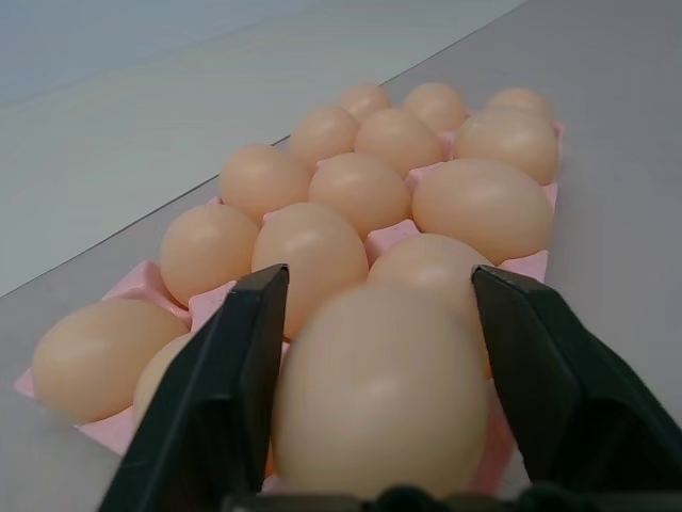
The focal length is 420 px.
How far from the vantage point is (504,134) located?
16.3 cm

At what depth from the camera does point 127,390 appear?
0.11 meters

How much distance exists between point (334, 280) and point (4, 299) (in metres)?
0.18

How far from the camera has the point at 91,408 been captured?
0.356 feet

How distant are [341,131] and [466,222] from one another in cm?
9.4

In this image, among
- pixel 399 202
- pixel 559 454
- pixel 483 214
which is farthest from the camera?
pixel 399 202

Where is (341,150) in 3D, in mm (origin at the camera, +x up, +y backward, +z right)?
(50, -198, 0)

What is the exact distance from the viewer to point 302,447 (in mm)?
70

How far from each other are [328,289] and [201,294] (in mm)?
43

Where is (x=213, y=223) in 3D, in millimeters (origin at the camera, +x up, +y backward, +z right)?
(12, -144, -44)

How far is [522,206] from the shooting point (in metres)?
0.14

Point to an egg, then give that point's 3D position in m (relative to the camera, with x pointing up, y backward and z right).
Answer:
(384, 389), at (-0.021, -0.068, 0.007)

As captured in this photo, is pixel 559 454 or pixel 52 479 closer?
pixel 559 454

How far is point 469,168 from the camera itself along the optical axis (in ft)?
0.47

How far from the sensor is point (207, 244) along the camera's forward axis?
0.14 metres

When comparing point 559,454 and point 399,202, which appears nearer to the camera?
point 559,454

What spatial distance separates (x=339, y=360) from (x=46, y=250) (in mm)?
227

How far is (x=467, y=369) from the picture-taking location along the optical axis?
0.241 ft
